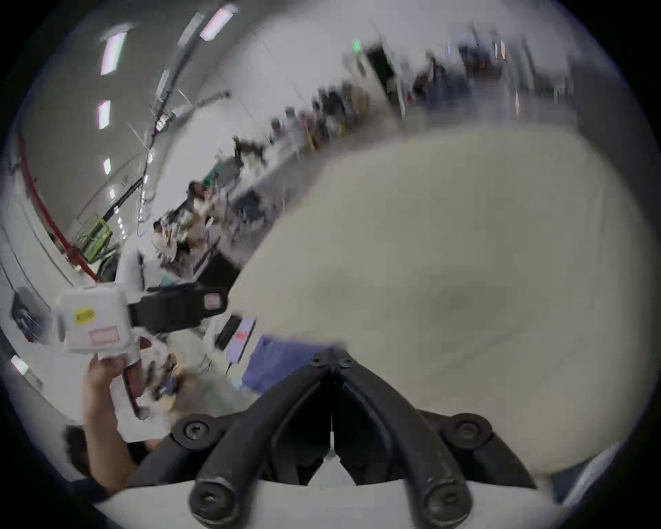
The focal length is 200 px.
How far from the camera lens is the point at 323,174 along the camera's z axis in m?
1.271

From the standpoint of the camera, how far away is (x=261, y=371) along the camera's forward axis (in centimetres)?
46.2

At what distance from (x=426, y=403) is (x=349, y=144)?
409.6 centimetres

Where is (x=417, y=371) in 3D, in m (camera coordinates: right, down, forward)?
(0.174, 0.213, 0.328)

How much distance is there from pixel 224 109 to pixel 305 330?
406.03 inches

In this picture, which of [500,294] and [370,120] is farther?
[370,120]

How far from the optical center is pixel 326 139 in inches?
174.96

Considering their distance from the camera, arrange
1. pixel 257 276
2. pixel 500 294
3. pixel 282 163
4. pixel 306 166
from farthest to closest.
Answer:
pixel 306 166 → pixel 282 163 → pixel 257 276 → pixel 500 294

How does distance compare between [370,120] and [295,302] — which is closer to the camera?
[295,302]

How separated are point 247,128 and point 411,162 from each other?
364.78 inches

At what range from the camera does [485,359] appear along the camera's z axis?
0.269m

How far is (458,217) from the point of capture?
50.0 cm

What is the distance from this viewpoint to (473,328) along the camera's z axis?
0.319 metres

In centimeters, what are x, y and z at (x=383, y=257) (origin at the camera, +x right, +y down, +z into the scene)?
(15.5, -2.2, 56.1)

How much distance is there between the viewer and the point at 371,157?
1.089 meters

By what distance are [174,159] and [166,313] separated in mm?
11032

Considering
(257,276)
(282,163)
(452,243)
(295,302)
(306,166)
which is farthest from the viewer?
(306,166)

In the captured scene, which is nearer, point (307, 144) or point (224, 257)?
point (224, 257)

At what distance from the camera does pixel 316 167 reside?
131.30 inches

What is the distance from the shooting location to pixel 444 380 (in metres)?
0.289

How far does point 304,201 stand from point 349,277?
2.340 ft

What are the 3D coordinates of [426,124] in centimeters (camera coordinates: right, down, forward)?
(159.3, -233.0, 246.6)

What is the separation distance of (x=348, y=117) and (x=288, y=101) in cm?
395.2
